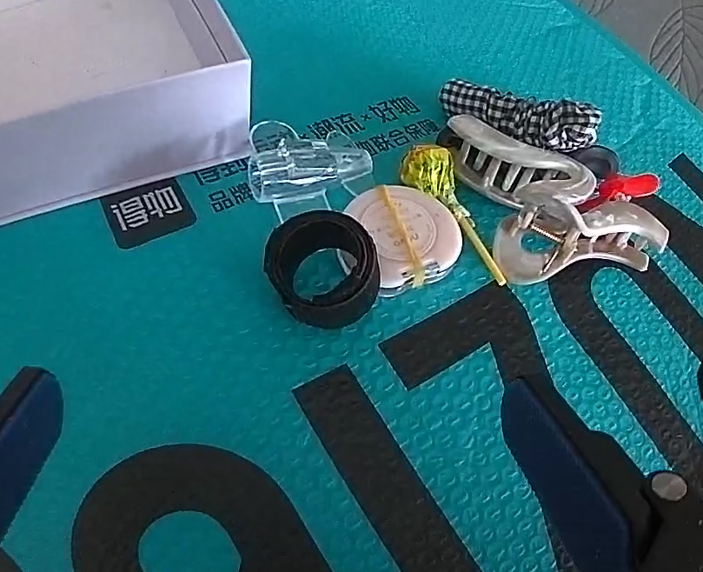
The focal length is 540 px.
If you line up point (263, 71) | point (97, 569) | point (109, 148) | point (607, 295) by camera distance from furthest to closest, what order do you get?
point (263, 71)
point (607, 295)
point (109, 148)
point (97, 569)

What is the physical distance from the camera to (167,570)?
155mm

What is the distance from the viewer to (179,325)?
0.203 metres

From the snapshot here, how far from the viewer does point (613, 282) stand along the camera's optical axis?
0.249 m

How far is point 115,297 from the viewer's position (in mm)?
204

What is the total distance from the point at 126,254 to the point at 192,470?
99 millimetres

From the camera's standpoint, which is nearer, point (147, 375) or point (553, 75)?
point (147, 375)

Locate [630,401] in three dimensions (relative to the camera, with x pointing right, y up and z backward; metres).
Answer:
(0.127, -0.055, -0.215)

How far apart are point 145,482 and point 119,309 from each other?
0.073m

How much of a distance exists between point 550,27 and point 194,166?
30.5 cm

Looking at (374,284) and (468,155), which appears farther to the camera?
(468,155)

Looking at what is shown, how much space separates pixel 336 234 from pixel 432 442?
88 millimetres

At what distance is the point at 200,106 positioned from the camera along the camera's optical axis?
0.711 ft

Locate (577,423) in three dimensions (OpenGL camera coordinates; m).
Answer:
(0.042, -0.026, -0.090)

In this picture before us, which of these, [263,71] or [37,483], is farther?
[263,71]

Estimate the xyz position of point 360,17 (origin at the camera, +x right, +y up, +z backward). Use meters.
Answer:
(0.010, 0.185, -0.339)

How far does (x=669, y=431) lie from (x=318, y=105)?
24.9cm

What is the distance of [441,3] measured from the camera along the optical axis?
14.29 inches

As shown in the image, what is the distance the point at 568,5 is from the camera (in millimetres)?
383

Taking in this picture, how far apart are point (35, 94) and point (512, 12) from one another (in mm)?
353

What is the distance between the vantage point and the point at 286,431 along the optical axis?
18.9 centimetres

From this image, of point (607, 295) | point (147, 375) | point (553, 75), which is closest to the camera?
point (147, 375)

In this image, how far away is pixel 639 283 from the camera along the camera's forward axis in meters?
0.251
